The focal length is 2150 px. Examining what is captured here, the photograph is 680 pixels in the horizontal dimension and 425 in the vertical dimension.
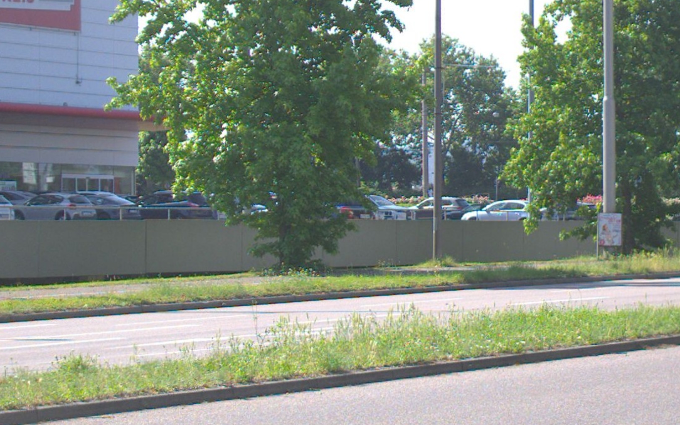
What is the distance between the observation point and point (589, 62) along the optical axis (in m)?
59.8

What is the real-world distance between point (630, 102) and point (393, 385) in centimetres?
4085

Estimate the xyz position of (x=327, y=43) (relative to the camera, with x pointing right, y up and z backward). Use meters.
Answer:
(-0.28, 3.66, -46.93)

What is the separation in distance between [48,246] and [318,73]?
7281 mm

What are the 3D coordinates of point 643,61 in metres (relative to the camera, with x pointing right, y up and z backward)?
(8.43, 4.17, -59.51)

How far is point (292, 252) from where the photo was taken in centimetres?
4782

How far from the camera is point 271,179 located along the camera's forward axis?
46910mm

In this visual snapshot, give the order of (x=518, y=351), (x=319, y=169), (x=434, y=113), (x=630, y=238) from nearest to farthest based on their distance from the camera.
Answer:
(x=518, y=351), (x=319, y=169), (x=434, y=113), (x=630, y=238)

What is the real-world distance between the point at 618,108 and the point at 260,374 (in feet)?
147

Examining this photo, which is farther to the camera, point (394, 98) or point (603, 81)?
point (603, 81)

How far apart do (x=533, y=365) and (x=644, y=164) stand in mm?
39886

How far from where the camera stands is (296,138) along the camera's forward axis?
1799 inches

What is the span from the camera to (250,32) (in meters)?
46.5

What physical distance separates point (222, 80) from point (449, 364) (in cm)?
3080

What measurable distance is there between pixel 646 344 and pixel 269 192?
27.1 metres

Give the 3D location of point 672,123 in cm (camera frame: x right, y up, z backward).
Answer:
(919, 245, -5928)

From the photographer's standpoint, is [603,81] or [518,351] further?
[603,81]

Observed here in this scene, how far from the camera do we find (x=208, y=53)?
47435mm

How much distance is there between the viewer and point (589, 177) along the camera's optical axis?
58.2 metres

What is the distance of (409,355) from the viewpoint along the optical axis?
59.3 feet

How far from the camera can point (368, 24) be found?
47.0m

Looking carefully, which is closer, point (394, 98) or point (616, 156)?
point (394, 98)

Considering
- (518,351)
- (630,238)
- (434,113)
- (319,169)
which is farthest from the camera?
(630,238)
